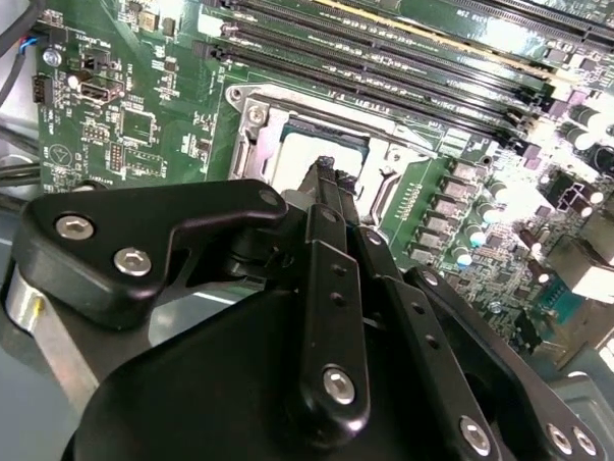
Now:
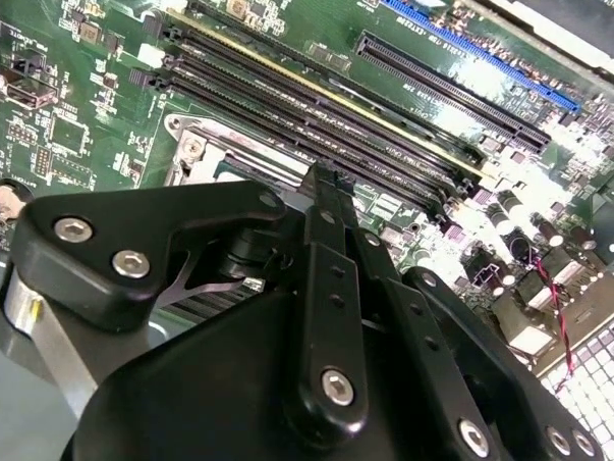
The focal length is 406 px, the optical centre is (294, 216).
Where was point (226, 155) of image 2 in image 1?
[289, 117]
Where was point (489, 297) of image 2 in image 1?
[575, 223]
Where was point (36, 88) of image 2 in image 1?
[104, 85]
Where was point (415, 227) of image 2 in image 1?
[487, 160]
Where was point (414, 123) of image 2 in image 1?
[474, 49]
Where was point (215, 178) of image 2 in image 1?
[281, 143]
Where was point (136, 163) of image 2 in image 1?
[203, 142]
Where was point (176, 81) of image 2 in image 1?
[234, 50]
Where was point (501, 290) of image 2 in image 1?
[589, 210]
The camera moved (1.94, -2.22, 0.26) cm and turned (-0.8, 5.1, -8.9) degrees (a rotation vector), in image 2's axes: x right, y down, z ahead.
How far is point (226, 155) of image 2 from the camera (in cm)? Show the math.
Match in image 1: (289, 117)
Lens distortion: small
Corrected for the turn = (289, 117) rotated by (0.8, -5.1, 8.9) degrees = (269, 108)
Parallax in y = 108 − 155 = -47 px
Pixels from centre = 108 − 216 = -108 px
Depth = (focal length × move down − pixels from centre × move ahead) / parallax = (406 × (-2.22) − (-108) × 0.26) / (-47) = (-901.32 − (-28.08)) / (-47) = -873.24 / (-47) = 18.6 cm
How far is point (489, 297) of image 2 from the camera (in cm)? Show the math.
Match in image 1: (575, 223)
Lens distortion: small
Corrected for the turn = (575, 223) rotated by (0.8, -5.1, 8.9) degrees = (521, 255)
Parallax in y = 255 − 297 = -42 px
Pixels from centre = 255 − 216 = 39 px
Depth = (focal length × move down − pixels from centre × move ahead) / parallax = (406 × (-2.22) − 39 × 0.26) / (-42) = (-901.32 − 10.14) / (-42) = -911.46 / (-42) = 21.7 cm
